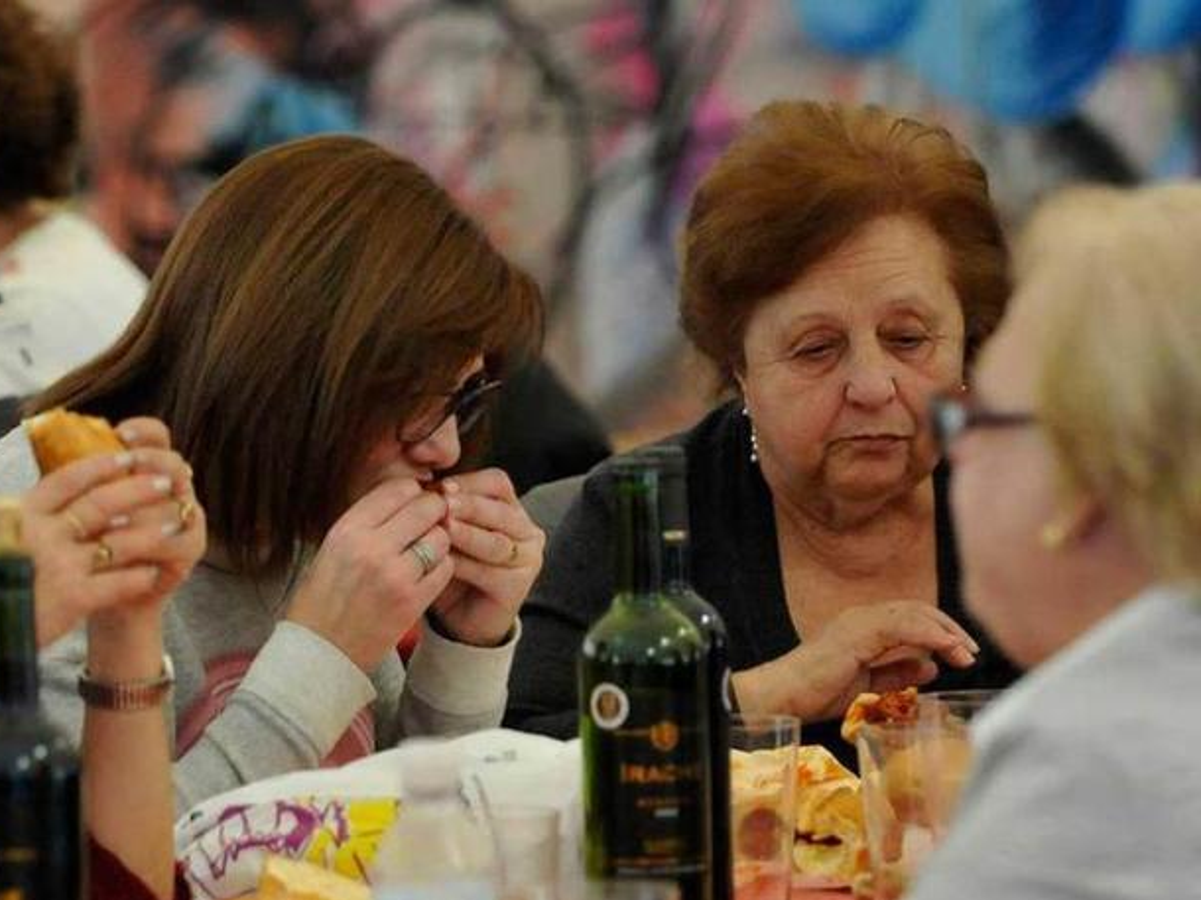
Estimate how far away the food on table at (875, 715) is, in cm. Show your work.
Edge pixels: (841, 724), (919, 694)
True size: about 7.5 cm
Size in pixels = sqrt((919 - 841)^2 + (724 - 694)^2) = 84 px
Focal length: about 5870 px
Depth = focal length * true size / size in pixels = 5870 * 7.5 / 84 = 524.1 cm
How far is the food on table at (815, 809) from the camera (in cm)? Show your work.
Edge pixels: (803, 745), (802, 887)
True size: about 12.5 cm
Size in pixels = sqrt((803 - 802)^2 + (887 - 745)^2) = 142 px
Depth = focal length * true size / size in pixels = 5870 * 12.5 / 142 = 516.7 cm
